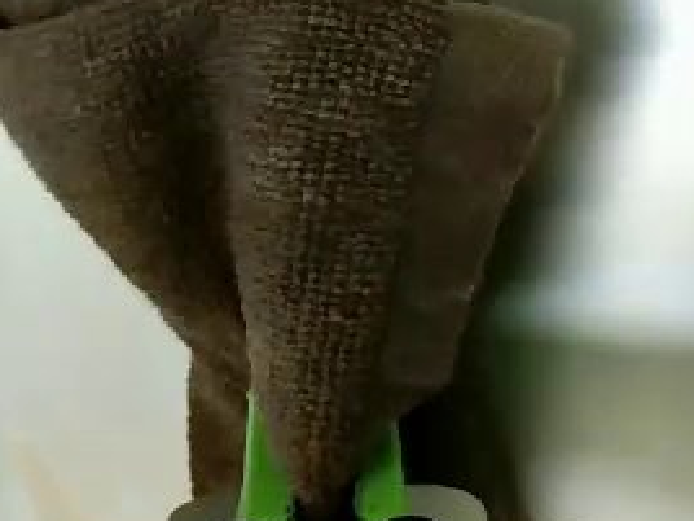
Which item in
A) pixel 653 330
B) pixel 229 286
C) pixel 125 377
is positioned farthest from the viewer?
pixel 125 377

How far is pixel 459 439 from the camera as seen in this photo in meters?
0.186

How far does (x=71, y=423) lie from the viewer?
260 millimetres

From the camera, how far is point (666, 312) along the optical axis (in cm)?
15.4

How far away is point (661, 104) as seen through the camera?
14.2 cm

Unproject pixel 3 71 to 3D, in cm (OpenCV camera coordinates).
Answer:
(-4.9, -2.6, 12.7)

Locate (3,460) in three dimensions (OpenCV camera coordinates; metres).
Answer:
(-0.109, 0.066, 0.288)

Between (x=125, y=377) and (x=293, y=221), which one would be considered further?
(x=125, y=377)

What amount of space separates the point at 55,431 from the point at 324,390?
0.570 ft

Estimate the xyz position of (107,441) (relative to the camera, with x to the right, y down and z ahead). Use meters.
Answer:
(-0.065, 0.051, 0.252)

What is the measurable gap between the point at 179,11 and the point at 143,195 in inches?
1.03

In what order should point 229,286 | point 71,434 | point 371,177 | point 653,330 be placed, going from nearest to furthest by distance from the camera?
point 371,177 → point 229,286 → point 653,330 → point 71,434

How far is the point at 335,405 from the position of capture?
0.116 m

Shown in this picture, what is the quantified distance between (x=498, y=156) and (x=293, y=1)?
0.109 ft

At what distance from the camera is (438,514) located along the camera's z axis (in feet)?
0.383

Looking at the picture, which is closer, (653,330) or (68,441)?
(653,330)

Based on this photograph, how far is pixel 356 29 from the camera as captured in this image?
4.21 inches

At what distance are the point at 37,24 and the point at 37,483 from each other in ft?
0.648

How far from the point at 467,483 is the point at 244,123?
105mm

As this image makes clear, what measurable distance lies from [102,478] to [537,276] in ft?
0.500

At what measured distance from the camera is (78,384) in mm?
251

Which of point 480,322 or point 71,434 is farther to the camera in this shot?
point 71,434

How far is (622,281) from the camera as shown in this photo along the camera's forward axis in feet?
0.512
